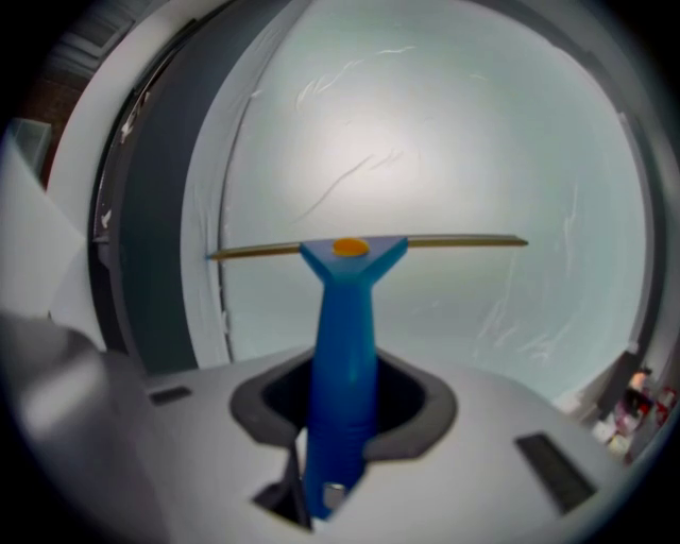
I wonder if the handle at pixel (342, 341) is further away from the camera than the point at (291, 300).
No.
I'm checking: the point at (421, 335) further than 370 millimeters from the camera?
No.
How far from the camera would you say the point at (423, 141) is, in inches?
5.2 inches.
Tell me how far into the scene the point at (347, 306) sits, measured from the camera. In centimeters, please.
8.6 centimeters.
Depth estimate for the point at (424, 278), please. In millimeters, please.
146 millimeters.
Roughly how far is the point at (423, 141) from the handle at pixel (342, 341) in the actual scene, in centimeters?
19.6 centimeters.
